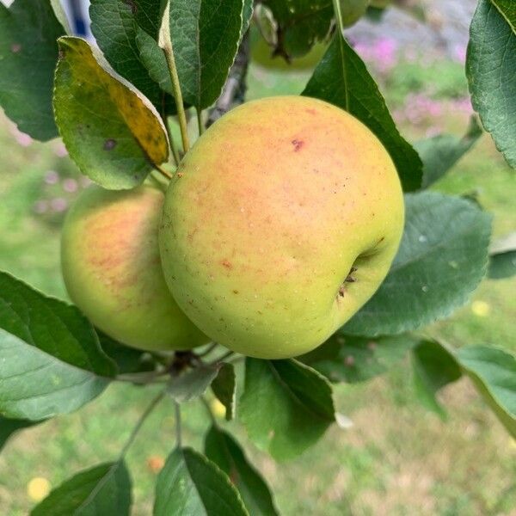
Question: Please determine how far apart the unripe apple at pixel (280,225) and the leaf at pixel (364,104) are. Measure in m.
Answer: It's about 0.067 meters.

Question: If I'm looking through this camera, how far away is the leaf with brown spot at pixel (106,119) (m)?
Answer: The leaf with brown spot at pixel (106,119) sits about 0.313 meters away.

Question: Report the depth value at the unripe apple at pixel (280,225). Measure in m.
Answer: It's about 0.281 meters away.

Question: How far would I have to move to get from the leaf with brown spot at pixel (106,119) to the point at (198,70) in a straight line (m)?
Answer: 0.033 meters or so.

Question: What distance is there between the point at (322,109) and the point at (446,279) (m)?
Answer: Just about 0.099 meters.

